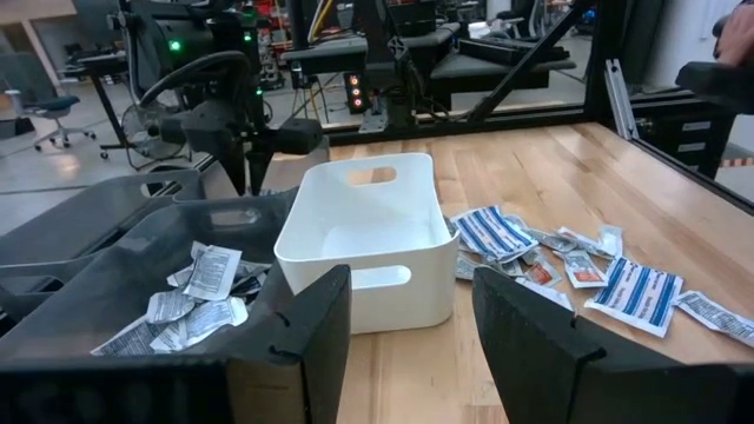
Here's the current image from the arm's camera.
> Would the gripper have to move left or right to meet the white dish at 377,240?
It's left for the white dish at 377,240.
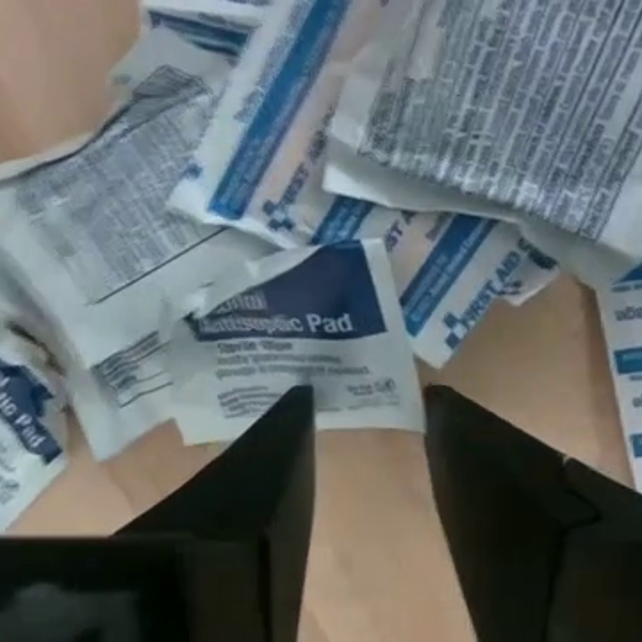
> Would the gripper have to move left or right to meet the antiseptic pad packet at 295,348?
It's left for the antiseptic pad packet at 295,348.
